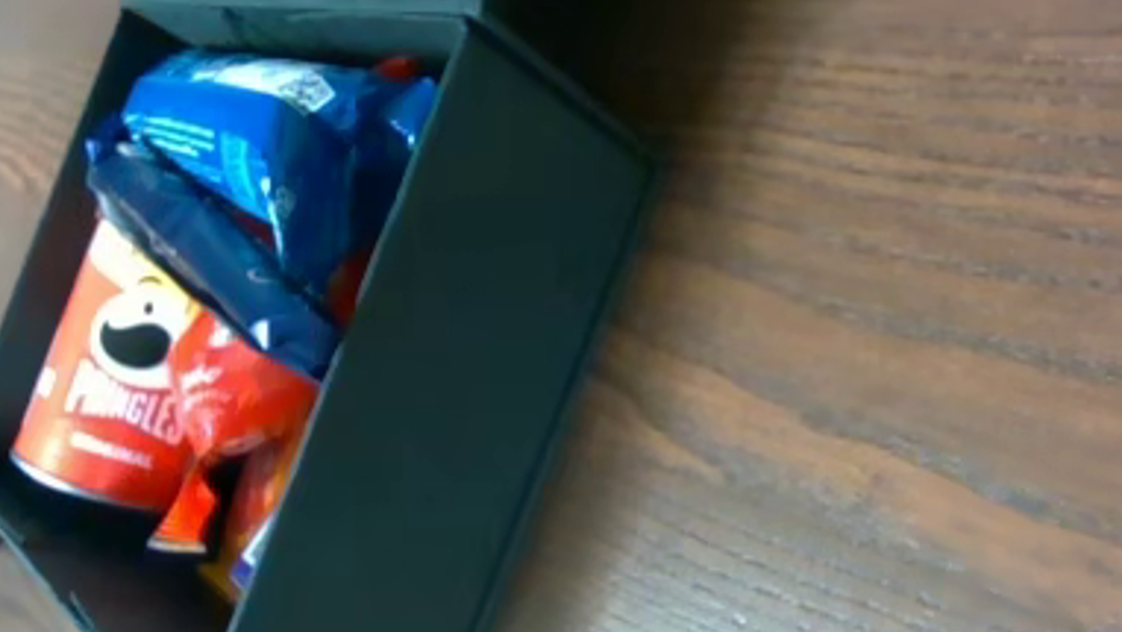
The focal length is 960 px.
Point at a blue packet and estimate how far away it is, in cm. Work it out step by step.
Location: (174, 221)
Edges: (183, 283), (236, 224)
Size in the image = √((236 - 183)² + (283 - 224)²) = 79 px
Physical size ≈ 2.0 cm
Depth = focal length · physical size / size in the image = 960 · 2.0 / 79 = 24.3 cm
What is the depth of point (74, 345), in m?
0.318
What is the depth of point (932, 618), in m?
0.197
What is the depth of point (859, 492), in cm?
21.3
